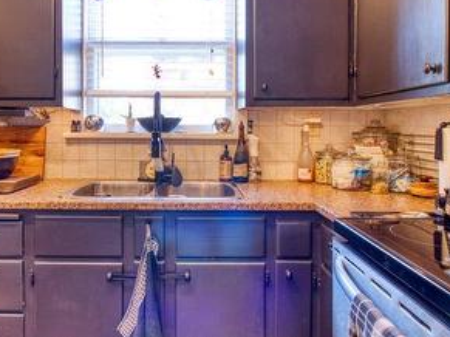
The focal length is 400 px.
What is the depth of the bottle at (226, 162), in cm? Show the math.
Opposite edges: (225, 143), (225, 181)
True size ≈ 21.1 cm
Size in the image = 181 - 143 = 38 px
Depth = focal length * true size / size in the image = 400 * 21.1 / 38 = 222.1 cm
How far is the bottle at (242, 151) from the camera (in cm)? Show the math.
Opposite edges: (241, 121), (241, 182)
True size ≈ 34.5 cm
Size in the image = 182 - 121 = 61 px
Depth = focal length * true size / size in the image = 400 * 34.5 / 61 = 226.2 cm
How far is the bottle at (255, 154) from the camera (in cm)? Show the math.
Opposite edges: (253, 133), (256, 180)
True size ≈ 26.9 cm
Size in the image = sqrt((256 - 253)^2 + (180 - 133)^2) = 47 px
Depth = focal length * true size / size in the image = 400 * 26.9 / 47 = 228.9 cm
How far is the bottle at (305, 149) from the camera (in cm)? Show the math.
Opposite edges: (306, 124), (305, 182)
True size ≈ 33.0 cm
Size in the image = sqrt((306 - 305)^2 + (182 - 124)^2) = 58 px
Depth = focal length * true size / size in the image = 400 * 33.0 / 58 = 227.6 cm
